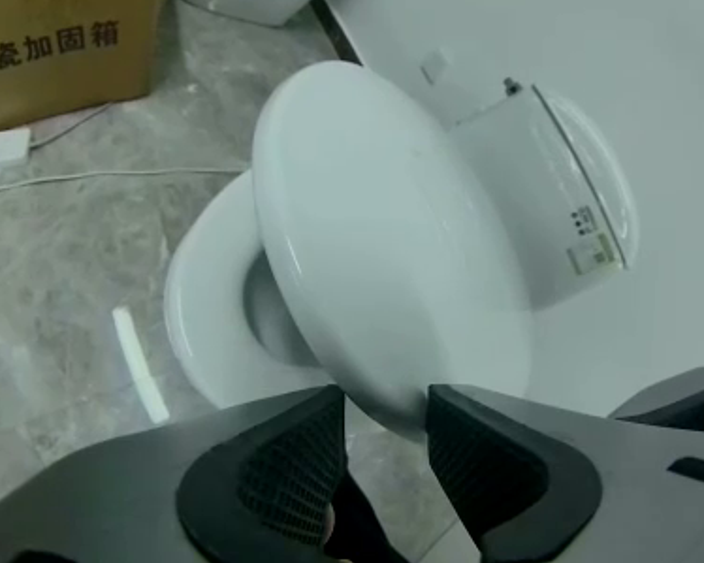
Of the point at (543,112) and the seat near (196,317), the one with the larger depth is the point at (543,112).
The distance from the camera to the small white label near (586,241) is 387mm.
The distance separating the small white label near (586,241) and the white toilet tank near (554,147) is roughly 172mm.
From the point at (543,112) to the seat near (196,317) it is 565mm.
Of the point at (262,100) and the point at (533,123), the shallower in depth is the point at (533,123).
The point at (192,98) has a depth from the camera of 674mm.
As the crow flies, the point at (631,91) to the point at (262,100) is 1034mm.
